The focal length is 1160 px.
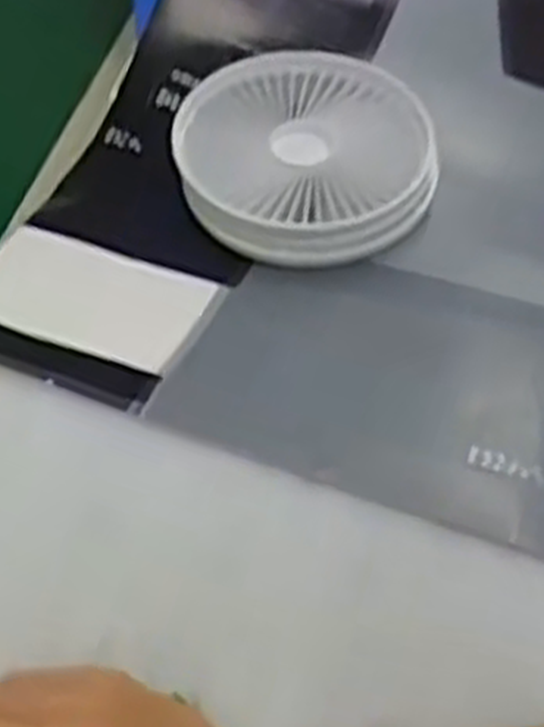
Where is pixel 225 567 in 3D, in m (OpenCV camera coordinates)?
(-0.020, 0.089, 0.501)

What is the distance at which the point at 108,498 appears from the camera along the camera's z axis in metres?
0.517

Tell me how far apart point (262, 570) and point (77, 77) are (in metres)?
0.475

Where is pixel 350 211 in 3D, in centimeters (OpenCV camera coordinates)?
(3.8, -7.4, 58.5)

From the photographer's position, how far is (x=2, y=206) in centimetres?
88.7

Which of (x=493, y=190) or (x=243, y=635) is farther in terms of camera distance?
(x=493, y=190)

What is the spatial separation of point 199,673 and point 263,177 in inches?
10.14

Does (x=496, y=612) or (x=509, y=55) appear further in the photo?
(x=509, y=55)

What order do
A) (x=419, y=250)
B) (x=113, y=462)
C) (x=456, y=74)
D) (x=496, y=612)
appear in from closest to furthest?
(x=496, y=612)
(x=113, y=462)
(x=419, y=250)
(x=456, y=74)

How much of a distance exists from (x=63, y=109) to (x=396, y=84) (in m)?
0.302

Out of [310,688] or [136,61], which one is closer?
[310,688]

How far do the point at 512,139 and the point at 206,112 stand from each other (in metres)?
0.165

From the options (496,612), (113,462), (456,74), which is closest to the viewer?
(496,612)

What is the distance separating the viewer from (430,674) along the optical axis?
18.22 inches

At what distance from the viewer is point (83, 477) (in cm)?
51.9

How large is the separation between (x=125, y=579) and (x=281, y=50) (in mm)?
318

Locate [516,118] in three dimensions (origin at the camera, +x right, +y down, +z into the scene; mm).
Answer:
(132, -132, 655)

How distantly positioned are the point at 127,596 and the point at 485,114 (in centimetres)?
33.1

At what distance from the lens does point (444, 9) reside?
0.671 metres

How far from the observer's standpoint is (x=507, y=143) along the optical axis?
0.645 m

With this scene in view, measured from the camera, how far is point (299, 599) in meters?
0.489

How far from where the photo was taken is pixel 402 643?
47.1cm

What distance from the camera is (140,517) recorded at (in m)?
0.513
